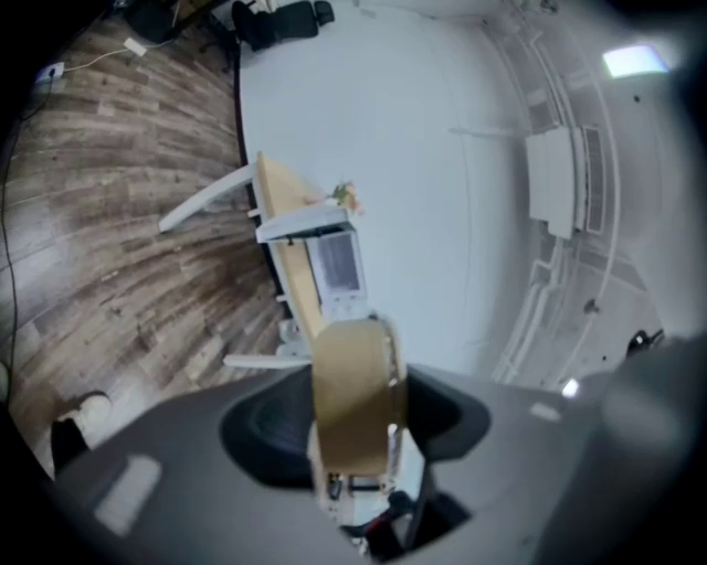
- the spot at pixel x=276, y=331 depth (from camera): 1.5 m
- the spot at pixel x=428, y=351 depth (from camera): 2.1 m
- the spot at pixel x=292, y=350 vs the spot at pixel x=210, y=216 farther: The spot at pixel x=292, y=350
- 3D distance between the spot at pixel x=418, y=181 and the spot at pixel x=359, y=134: 0.7 m
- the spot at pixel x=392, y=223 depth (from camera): 1.5 m
